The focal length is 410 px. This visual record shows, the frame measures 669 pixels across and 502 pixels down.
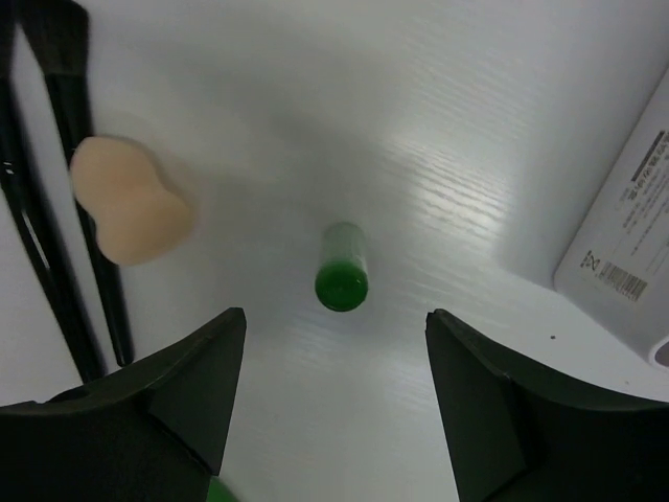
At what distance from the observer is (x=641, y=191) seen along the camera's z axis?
16.3 centimetres

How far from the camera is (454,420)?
0.114 metres

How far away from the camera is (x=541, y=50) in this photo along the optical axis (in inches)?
6.83

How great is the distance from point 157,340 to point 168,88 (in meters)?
0.124

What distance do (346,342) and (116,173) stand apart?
0.428 feet

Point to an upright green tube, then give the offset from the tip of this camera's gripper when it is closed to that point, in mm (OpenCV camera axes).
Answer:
(341, 268), offset (3, -18, -16)

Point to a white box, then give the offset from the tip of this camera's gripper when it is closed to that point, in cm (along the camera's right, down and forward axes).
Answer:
[627,199], offset (12.2, -4.5, 2.0)

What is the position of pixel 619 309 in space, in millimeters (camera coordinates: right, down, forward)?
(103, 20, 152)

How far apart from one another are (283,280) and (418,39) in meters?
0.124

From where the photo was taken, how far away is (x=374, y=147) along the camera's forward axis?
18.6 cm

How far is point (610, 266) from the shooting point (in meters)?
0.164

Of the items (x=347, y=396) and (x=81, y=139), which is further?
(x=347, y=396)

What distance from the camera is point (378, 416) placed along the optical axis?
0.223 meters

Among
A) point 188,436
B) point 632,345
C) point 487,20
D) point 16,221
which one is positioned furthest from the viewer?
point 16,221

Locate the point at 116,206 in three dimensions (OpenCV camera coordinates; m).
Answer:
(-0.092, -0.020, 0.166)

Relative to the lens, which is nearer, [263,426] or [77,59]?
[77,59]

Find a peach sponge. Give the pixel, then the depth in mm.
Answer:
(130, 201), 166 mm

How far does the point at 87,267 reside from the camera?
202 millimetres

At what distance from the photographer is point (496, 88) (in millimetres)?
178

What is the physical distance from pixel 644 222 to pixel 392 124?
0.352 feet
